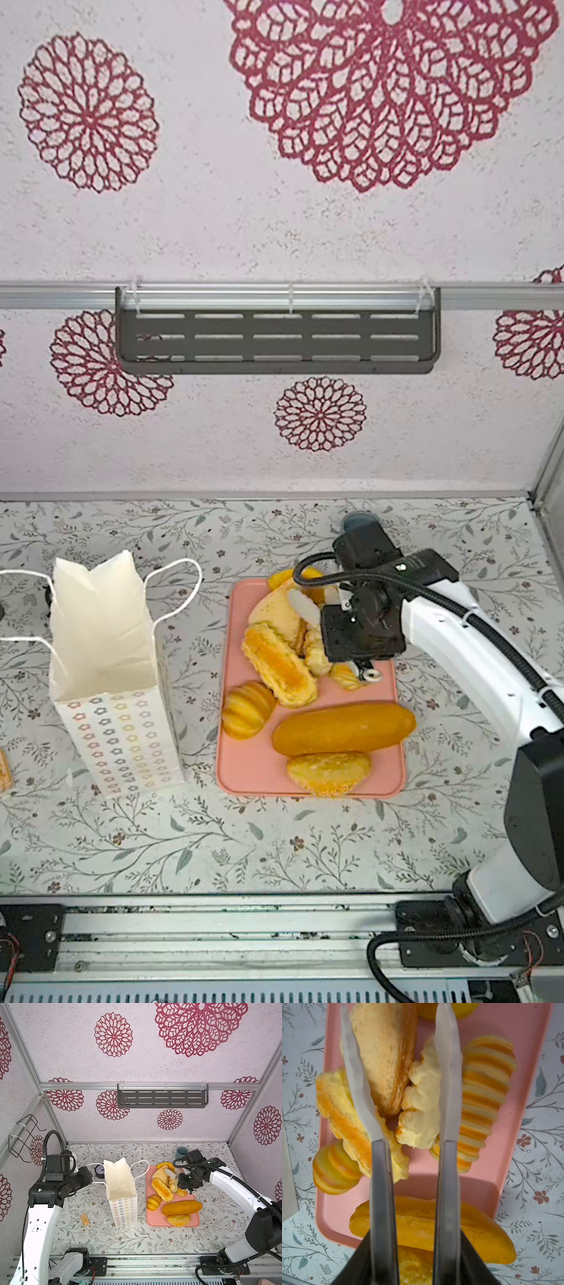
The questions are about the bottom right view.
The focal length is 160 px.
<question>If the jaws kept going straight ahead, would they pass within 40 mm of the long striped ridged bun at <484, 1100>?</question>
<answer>no</answer>
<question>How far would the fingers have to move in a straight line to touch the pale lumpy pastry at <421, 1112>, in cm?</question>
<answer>10.1</answer>
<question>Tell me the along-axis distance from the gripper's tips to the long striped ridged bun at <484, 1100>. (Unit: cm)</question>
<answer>10.4</answer>
